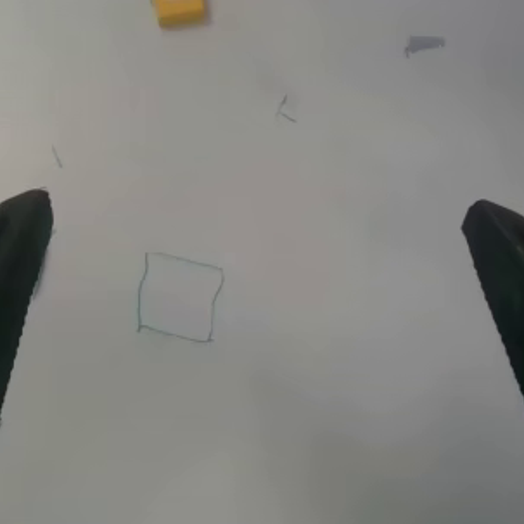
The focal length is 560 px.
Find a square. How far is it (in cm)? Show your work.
Position in the image: (180, 282)
Edge pixels: (138, 289), (213, 304)
Apparent size = √((213 − 138)² + (304 − 289)²) = 76 px
True size ≈ 4.7 cm
Depth = focal length × true size ÷ apparent size = 560 × 4.7 ÷ 76 = 34.6 cm
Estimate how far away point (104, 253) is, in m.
0.349
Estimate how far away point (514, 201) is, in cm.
37.4
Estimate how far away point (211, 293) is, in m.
0.353
